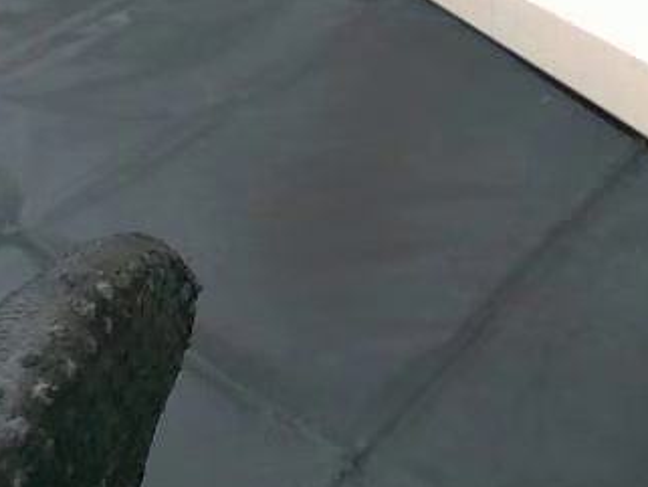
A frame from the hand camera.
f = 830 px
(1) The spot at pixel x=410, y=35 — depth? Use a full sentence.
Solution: The range from the camera to the spot at pixel x=410, y=35 is 0.427 meters.
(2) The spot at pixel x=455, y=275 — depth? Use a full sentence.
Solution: The range from the camera to the spot at pixel x=455, y=275 is 0.271 meters.
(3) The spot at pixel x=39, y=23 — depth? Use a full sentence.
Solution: The range from the camera to the spot at pixel x=39, y=23 is 0.572 meters.
